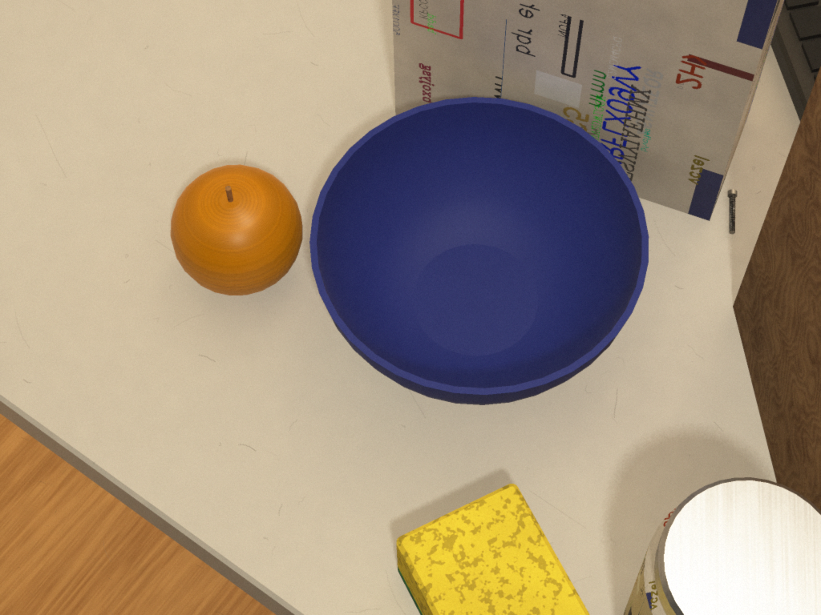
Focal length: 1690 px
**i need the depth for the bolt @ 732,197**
80.1 cm

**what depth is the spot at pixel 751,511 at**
61.1 cm

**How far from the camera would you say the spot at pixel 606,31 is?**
70.2 cm

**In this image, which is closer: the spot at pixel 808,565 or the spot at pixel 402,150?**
The spot at pixel 808,565

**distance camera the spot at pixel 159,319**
77.8 cm

